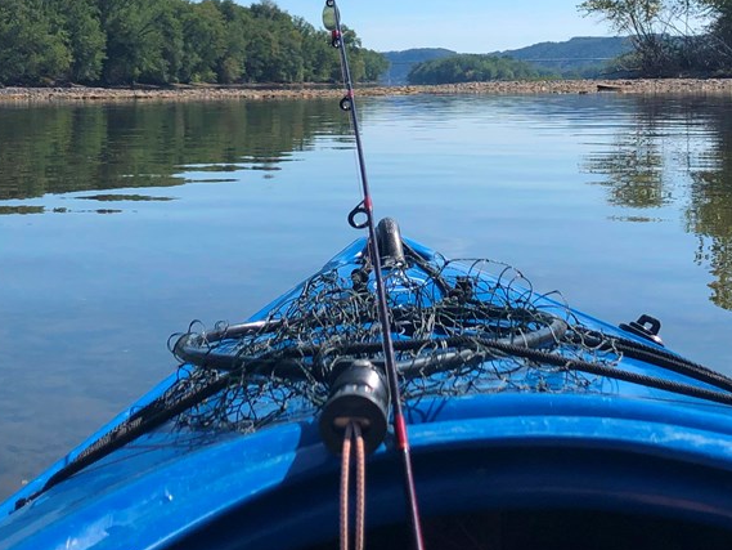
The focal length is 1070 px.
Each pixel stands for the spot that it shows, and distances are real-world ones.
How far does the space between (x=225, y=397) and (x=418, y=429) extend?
2.47ft

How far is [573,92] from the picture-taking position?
65697 mm

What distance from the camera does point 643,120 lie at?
29.7 m

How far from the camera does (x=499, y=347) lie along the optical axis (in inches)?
108

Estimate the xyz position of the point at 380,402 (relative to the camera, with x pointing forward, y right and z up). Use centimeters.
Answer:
(208, 3, -24)

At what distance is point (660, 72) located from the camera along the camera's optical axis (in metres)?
65.3

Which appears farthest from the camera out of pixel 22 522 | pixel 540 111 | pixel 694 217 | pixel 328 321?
pixel 540 111

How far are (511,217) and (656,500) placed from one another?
30.3 feet

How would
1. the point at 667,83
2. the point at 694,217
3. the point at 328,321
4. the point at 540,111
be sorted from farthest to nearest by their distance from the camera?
the point at 667,83
the point at 540,111
the point at 694,217
the point at 328,321

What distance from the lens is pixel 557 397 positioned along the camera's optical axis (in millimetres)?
2283

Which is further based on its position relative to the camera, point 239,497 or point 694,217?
point 694,217

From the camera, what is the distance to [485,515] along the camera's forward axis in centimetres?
234

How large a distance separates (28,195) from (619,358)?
1211 cm

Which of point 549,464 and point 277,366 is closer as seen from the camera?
point 549,464

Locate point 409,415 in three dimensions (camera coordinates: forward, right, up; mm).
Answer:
(2306, 96, -297)

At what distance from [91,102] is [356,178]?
5310 cm

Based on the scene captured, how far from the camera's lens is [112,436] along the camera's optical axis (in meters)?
3.03

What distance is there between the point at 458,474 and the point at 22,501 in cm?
146

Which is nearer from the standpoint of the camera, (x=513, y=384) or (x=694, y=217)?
(x=513, y=384)

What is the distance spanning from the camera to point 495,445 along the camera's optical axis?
213 cm

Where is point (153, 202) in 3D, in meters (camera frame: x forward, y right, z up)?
(12.97, -2.51, 0.87)

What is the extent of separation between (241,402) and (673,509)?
3.65 feet

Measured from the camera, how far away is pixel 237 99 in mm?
73326
